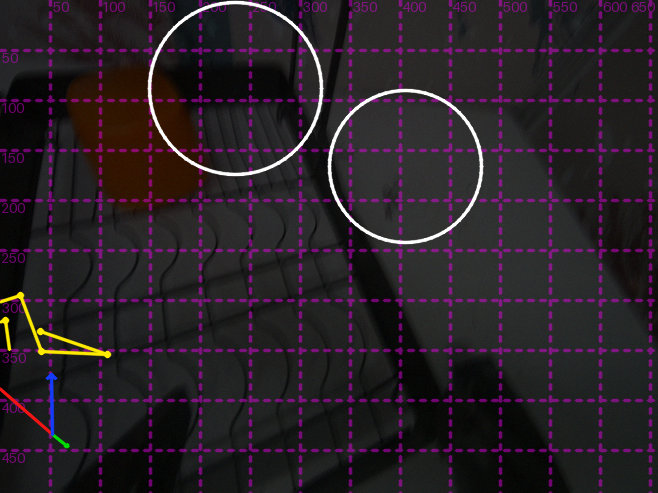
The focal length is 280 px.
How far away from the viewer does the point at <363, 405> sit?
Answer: Around 9.5 inches.
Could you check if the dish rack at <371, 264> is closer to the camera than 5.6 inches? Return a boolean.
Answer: false
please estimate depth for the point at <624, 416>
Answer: About 11.3 inches from the camera.
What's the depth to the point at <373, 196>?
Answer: The depth is 14.4 inches.
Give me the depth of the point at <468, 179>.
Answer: The depth is 16.6 inches.
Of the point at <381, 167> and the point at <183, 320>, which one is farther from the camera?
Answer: The point at <381, 167> lies farther out.
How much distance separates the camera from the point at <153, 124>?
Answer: Around 8.7 inches.
